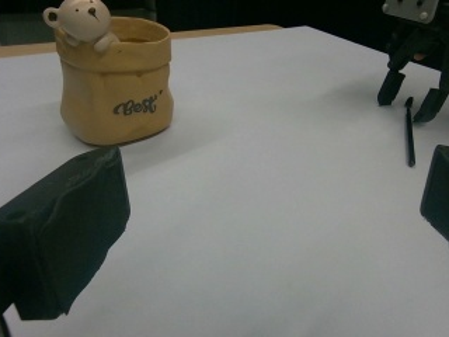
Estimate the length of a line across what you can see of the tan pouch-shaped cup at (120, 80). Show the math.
Physical span: about 7.3 cm
Opposite edges: (63, 84), (169, 77)
Apparent span = sqrt((169 - 63)^2 + (84 - 77)^2) = 106 px
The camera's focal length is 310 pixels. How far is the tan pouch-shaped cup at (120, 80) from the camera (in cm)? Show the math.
Distance from the camera = focal length * physical span / apparent span = 310 * 7.3 / 106 = 21.3 cm
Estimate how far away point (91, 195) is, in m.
0.069
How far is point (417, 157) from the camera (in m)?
0.290
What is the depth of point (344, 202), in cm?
22.1
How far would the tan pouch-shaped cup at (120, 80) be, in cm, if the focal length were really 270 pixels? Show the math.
Distance from the camera = focal length * physical span / apparent span = 270 * 7.3 / 106 = 18.6 cm
